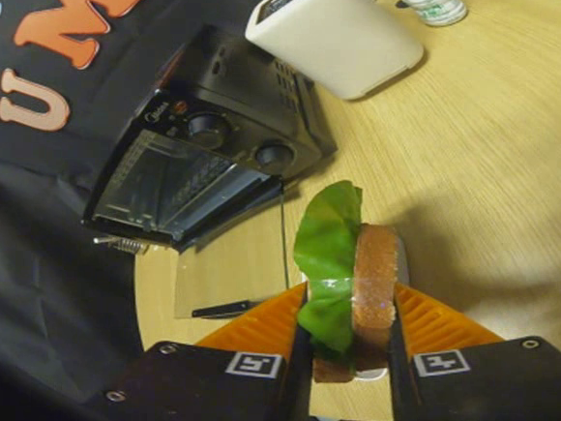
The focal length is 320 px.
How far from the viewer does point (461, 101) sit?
21.7 cm

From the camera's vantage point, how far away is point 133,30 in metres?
0.56

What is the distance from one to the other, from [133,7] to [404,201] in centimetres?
70.7

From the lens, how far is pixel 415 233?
22.2 cm

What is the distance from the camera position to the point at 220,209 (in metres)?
0.42

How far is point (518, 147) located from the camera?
16.9cm

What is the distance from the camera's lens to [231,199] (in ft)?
1.30

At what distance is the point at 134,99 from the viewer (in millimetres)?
786

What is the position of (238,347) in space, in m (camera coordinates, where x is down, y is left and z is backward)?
(0.051, 0.016, -0.095)

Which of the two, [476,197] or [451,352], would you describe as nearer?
[451,352]

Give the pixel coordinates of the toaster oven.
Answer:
[204,156]

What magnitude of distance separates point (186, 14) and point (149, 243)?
0.54 m

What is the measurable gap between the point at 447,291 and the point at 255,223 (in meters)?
0.25

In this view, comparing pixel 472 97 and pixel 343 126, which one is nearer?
pixel 472 97

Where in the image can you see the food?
(350, 271)

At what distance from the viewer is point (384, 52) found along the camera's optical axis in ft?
0.84

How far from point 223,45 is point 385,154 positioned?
0.22m

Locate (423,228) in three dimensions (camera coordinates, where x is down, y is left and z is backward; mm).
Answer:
(18, -104, -218)

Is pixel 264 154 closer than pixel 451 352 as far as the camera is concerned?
No
